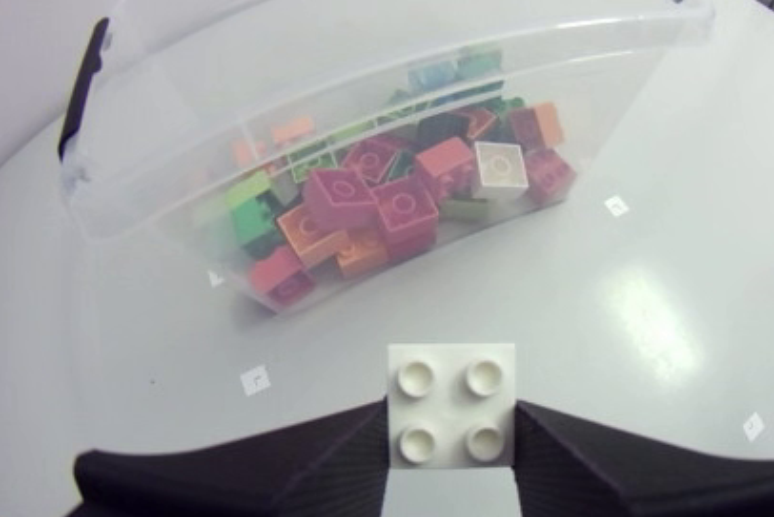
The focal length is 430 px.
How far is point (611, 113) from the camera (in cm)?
20.8
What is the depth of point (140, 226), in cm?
10.6
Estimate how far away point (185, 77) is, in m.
0.250
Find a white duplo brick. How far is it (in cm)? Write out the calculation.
Position in the image: (452, 405)
Edges: (451, 344), (451, 468)
Span in the image = 468 − 344 = 124 px
True span ≈ 3.2 cm
Depth = focal length × true span ÷ span in the image = 430 × 3.2 ÷ 124 = 11.1 cm
